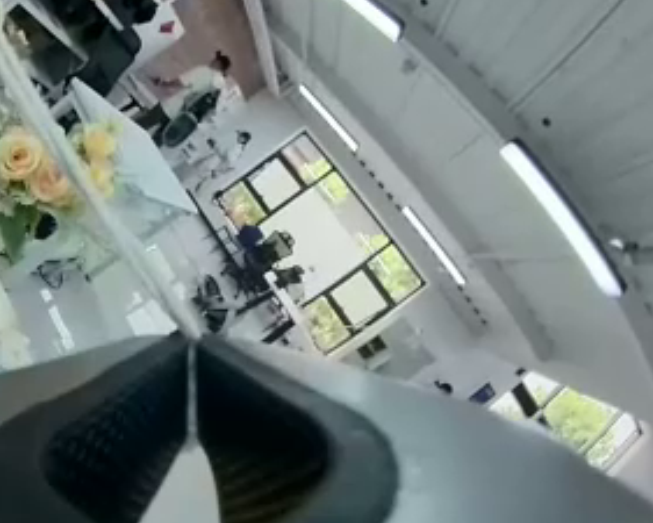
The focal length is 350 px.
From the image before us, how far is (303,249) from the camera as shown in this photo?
18.419ft

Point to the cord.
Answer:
[82,194]

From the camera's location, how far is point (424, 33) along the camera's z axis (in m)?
2.371

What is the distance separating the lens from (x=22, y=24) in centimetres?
154.5

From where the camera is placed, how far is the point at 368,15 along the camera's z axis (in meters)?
2.150

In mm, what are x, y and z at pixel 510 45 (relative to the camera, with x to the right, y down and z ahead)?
(1236, -1229, 1942)

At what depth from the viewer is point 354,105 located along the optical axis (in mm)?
4271

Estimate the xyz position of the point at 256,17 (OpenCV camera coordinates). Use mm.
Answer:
(-718, -3068, 3698)

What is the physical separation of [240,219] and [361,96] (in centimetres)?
266.8

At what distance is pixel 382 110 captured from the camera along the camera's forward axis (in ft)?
13.273

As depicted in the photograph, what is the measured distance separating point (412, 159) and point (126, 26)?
353.6cm

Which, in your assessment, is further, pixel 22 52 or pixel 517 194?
pixel 517 194

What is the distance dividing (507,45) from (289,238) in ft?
13.649

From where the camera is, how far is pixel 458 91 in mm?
2380

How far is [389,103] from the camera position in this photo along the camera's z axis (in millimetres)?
3792

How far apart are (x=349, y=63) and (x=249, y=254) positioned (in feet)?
10.570

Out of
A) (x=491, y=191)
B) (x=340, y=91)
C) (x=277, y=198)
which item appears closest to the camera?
(x=491, y=191)

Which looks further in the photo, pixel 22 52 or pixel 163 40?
pixel 163 40
